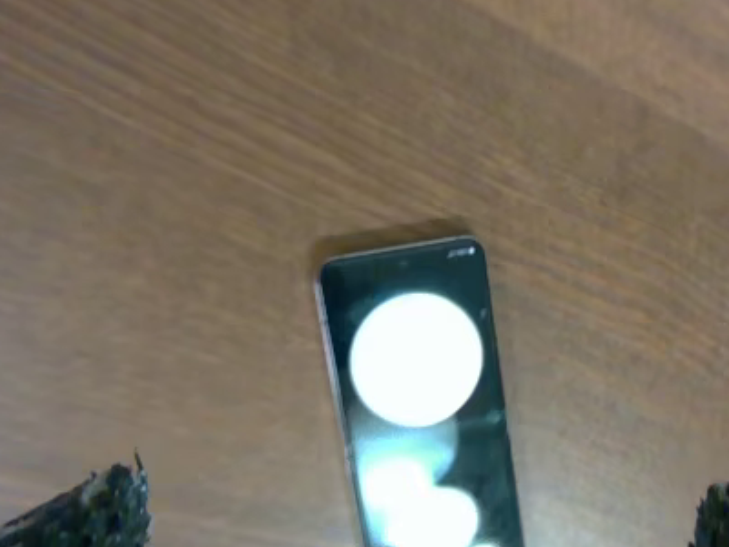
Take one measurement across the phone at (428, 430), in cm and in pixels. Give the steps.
Actual size: about 7.0 cm
Edge pixels: (344, 444), (505, 418)
Apparent size = sqrt((505 - 344)^2 + (444 - 418)^2) = 163 px
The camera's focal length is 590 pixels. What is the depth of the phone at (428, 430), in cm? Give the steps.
Depth = focal length * actual size / apparent size = 590 * 7.0 / 163 = 25.3 cm
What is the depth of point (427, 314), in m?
0.247
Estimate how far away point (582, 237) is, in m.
0.269
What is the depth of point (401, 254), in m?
0.243
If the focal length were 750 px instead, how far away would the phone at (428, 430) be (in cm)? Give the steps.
Depth = focal length * actual size / apparent size = 750 * 7.0 / 163 = 32.2 cm
